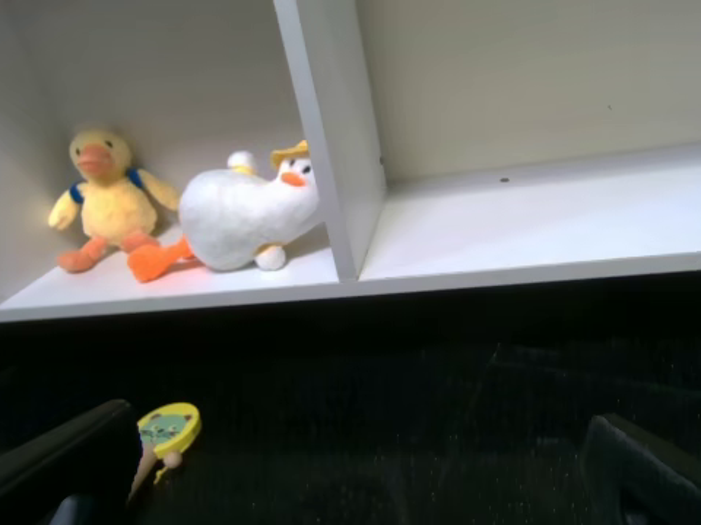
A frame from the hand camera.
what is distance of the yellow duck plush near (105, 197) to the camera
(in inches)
17.6 inches
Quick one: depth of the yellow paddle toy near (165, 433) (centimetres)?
33.6 centimetres
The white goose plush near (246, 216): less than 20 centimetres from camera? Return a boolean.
False
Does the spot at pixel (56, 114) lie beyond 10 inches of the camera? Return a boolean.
True
